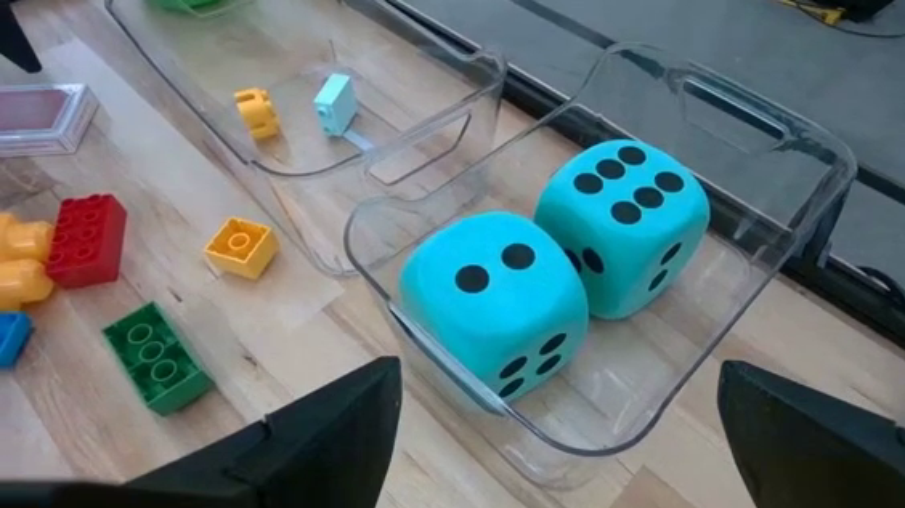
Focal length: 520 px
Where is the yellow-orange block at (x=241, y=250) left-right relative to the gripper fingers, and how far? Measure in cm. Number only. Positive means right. -19.4
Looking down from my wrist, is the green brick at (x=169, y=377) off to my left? yes
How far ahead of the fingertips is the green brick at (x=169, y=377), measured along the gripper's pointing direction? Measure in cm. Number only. 16.1
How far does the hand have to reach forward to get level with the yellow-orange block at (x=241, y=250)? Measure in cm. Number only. 23.8
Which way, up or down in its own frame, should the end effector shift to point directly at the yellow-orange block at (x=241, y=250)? down
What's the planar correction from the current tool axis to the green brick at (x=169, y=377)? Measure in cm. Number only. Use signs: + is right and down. -20.7, 9.4
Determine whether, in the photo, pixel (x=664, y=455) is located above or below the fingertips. below
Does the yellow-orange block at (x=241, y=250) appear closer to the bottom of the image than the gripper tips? no
